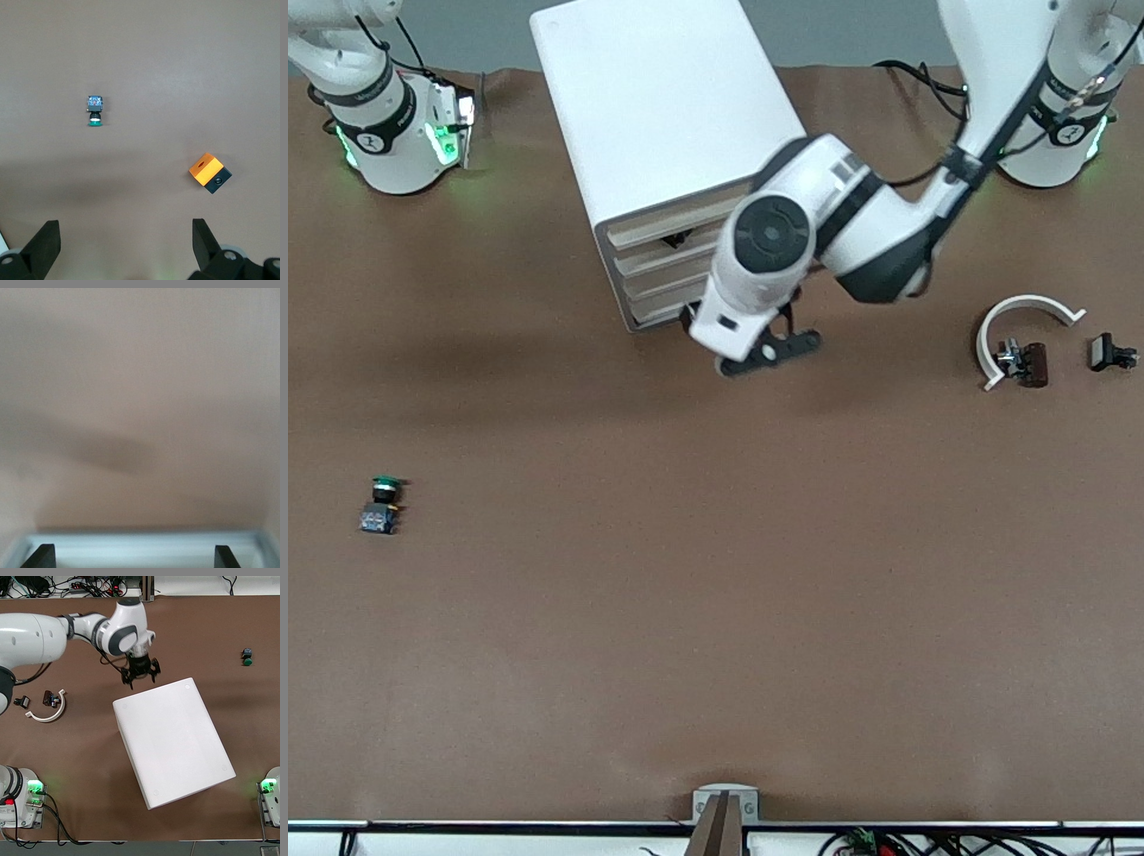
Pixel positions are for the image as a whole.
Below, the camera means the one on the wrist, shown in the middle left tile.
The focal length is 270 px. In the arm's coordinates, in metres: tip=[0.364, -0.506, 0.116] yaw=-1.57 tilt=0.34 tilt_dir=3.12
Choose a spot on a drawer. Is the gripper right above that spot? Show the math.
Drawer: pixel (143, 540)
Spot straight below the gripper: (142, 468)
Gap right in the picture ≈ -0.001 m
Gap up in the picture ≈ -0.086 m
Picture right, in the arm's axes = (cos(yaw), sin(yaw)) = (cos(-1.57), sin(-1.57)) = (0.001, -1.000)
Picture up, in the arm's axes = (-sin(yaw), cos(yaw)) = (1.000, 0.001)
Move = gap right × picture right + gap up × picture up = -0.001 × (0.001, -1.000) + (-0.086) × (1.000, 0.001) = (-0.086, 0.001) m
Goal = tip + move = (0.364, -0.506) + (-0.086, 0.001) = (0.278, -0.505) m
Distance to move = √((-0.086)² + 0.001²) = 0.086 m
Lined up (within 0.02 m)? 0.086 ≥ 0.02, so no
